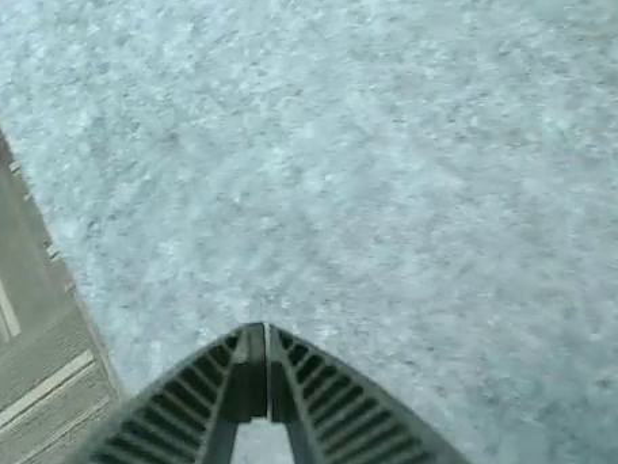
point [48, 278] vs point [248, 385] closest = point [248, 385]
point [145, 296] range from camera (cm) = 26
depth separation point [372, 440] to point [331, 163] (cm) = 15
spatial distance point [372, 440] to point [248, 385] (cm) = 3
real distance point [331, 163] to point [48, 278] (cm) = 106
